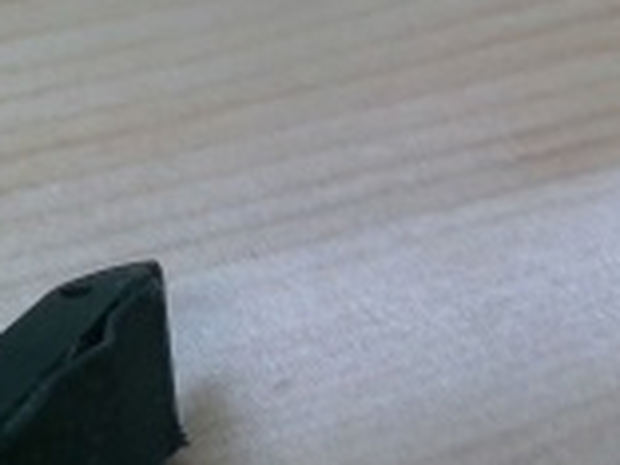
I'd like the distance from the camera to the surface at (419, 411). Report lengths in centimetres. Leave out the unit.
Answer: 10.4
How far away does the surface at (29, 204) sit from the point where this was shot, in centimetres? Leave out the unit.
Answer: 12.4
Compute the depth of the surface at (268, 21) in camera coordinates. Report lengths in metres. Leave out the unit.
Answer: 0.136
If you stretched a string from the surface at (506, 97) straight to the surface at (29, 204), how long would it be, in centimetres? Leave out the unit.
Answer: 6.9
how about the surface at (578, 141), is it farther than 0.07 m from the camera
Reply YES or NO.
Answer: YES
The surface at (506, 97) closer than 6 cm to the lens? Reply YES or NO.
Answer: NO
